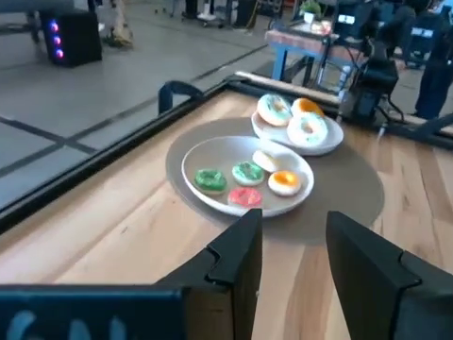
Given the gripper's current pointing direction, how far ahead of the fingertips is the beige plate at 195,155?
About 14.5 inches, forward only.

Should the end effector go left or right so it's aligned with the beige plate at 195,155?
Left, no doubt.

